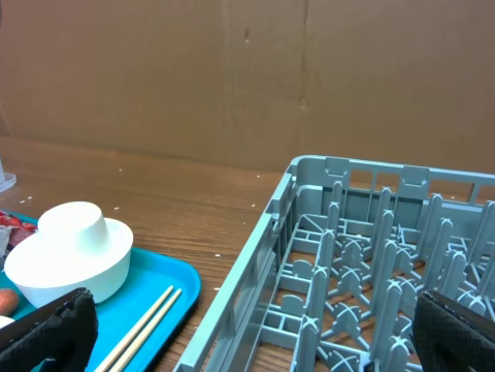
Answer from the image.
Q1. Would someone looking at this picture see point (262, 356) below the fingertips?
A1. Yes.

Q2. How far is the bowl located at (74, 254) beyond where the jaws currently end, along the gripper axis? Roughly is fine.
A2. Ignoring sideways offset, the bowl located at (74, 254) is ahead of the fingertips along the approach axis by 0.19 meters.

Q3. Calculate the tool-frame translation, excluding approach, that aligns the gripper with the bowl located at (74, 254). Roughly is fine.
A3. To line the gripper up with the bowl located at (74, 254) in its own frame, it should move 0.17 meters to the left and 0.12 meters down.

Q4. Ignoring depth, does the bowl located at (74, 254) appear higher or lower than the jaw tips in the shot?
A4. In the shot, the bowl located at (74, 254) appears higher than the jaw tips.

